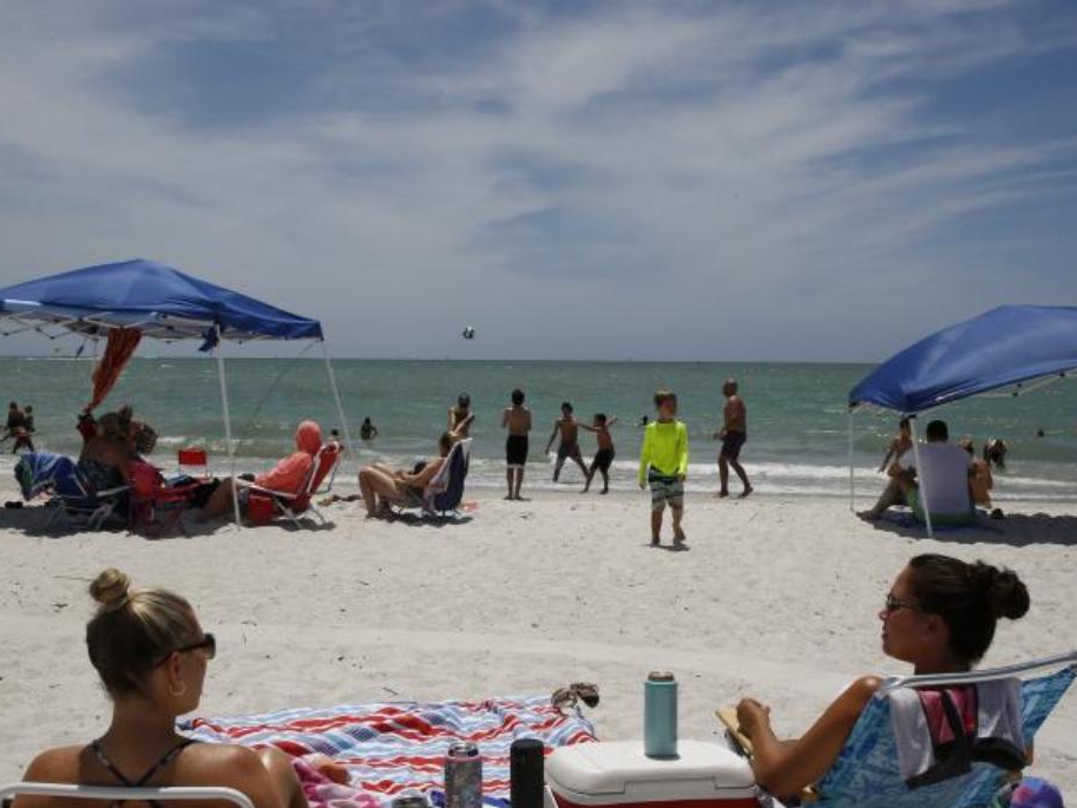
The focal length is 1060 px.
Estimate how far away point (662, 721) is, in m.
2.59
